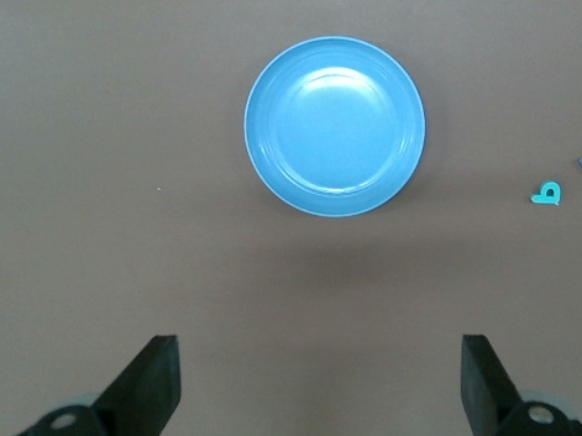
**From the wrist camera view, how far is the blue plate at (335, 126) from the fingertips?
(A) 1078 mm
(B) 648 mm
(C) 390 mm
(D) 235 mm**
(C)

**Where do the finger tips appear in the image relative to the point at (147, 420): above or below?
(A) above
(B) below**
(A)

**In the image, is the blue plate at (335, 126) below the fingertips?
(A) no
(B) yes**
(A)

